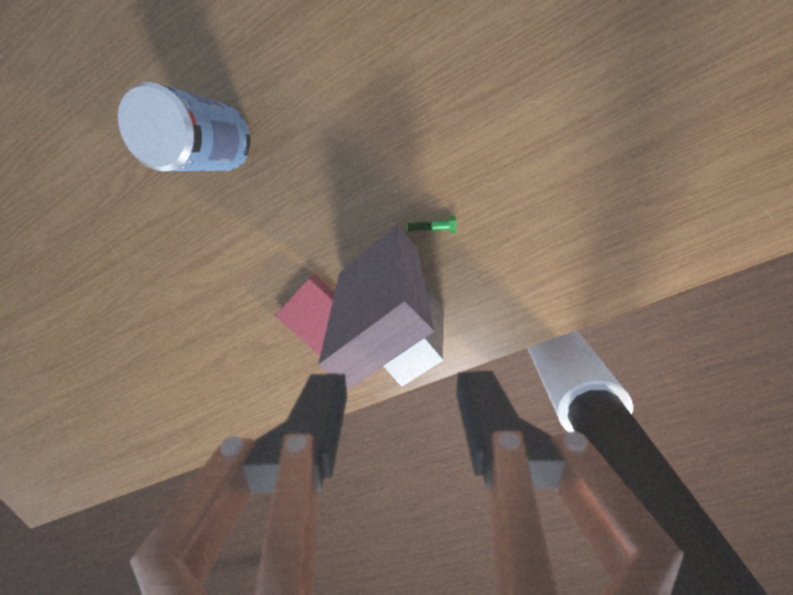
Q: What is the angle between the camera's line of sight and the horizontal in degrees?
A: 69
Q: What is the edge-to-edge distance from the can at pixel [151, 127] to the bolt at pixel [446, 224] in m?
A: 0.205
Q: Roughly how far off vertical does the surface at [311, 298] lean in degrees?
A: 90
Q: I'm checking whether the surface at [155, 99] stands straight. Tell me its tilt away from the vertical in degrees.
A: 90
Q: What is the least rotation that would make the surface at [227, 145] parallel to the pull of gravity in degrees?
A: 0
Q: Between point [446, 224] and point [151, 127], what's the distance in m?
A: 0.301
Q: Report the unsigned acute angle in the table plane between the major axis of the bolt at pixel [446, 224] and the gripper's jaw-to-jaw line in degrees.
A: 3
